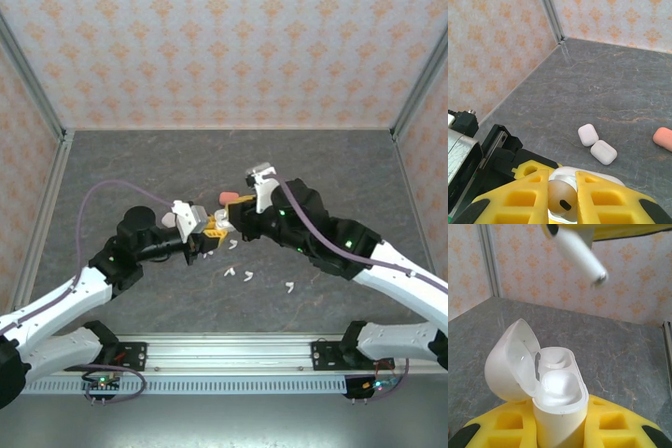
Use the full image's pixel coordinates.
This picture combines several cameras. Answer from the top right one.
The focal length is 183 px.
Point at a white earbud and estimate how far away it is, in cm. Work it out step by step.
Location: (603, 152)
Edge pixels: (595, 143), (612, 161)
Span in pixels = √((612 - 595)² + (161 - 143)²) = 25 px
True span ≈ 5.7 cm
Depth = focal length · true span / span in pixels = 183 · 5.7 / 25 = 41.7 cm
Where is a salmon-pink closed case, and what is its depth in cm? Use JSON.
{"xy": [668, 139], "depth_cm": 39.7}
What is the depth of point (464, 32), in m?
0.588
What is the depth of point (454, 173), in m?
0.095
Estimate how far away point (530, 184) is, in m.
0.075
